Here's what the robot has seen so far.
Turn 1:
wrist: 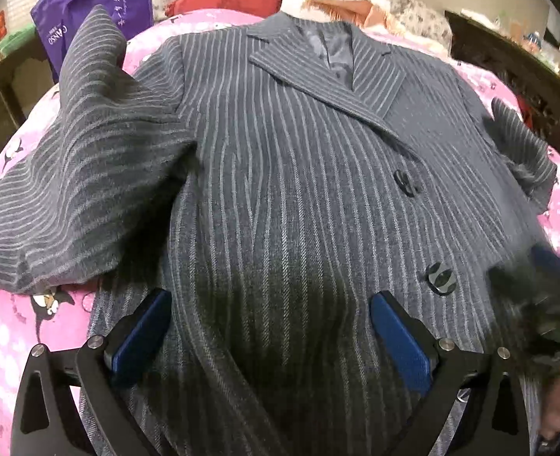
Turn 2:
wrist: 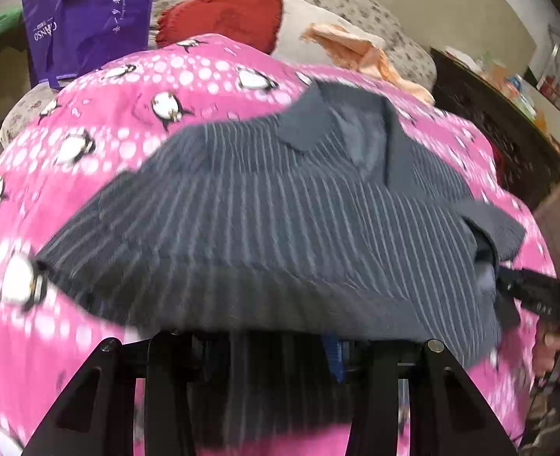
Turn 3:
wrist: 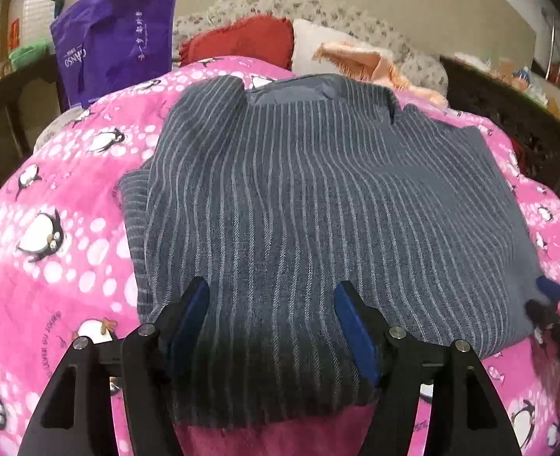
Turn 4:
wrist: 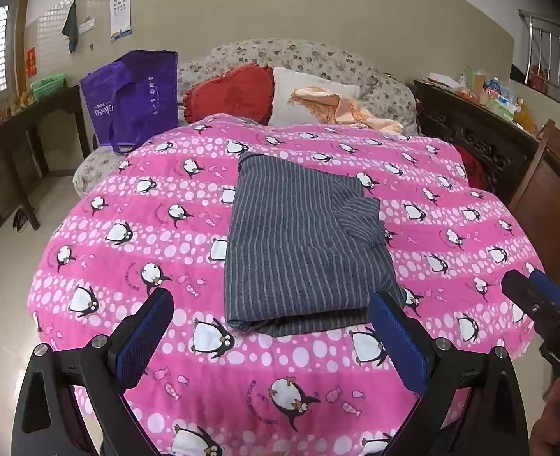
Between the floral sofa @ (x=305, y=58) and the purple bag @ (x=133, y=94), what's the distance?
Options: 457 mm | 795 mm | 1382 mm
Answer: 795 mm
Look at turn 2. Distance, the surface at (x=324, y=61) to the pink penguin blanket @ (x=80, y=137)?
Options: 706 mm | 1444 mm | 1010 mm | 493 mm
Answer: 706 mm
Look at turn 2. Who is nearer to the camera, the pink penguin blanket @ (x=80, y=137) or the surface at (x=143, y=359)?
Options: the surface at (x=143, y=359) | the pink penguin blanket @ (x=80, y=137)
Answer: the surface at (x=143, y=359)
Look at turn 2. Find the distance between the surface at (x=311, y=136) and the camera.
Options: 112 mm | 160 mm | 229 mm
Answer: 229 mm
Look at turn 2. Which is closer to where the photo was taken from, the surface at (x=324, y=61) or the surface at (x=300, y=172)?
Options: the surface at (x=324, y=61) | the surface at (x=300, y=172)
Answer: the surface at (x=300, y=172)
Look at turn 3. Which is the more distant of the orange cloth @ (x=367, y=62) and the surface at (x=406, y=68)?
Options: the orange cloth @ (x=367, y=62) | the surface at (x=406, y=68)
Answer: the surface at (x=406, y=68)
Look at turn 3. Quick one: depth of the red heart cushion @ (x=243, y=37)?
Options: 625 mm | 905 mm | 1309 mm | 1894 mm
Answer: 625 mm
